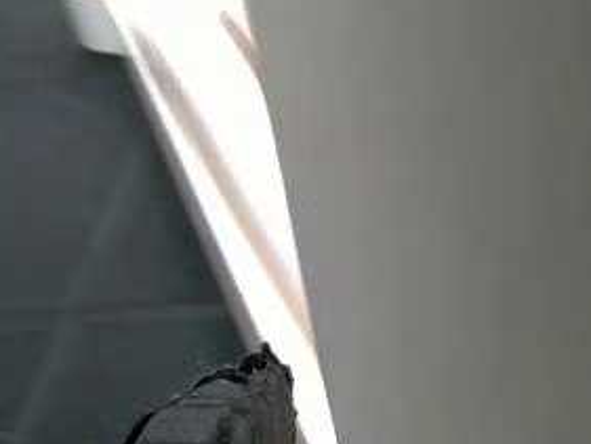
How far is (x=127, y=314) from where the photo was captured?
267 mm

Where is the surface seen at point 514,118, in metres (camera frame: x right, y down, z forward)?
(0.011, -0.005, 0.043)

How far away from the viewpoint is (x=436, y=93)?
0.04 meters

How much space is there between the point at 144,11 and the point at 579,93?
0.42m

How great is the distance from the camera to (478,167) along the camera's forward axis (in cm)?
4.5

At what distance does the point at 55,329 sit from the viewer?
0.874 ft

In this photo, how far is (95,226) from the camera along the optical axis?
316mm

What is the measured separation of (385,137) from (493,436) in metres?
0.02

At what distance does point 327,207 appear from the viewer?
5.4cm

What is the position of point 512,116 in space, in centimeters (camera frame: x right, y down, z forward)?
(1.1, -0.6, 4.3)

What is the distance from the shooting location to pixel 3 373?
253 mm

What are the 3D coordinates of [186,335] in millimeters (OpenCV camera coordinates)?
(-31, 33, 252)

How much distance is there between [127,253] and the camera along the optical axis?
11.66 inches

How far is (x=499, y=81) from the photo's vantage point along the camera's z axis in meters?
0.04
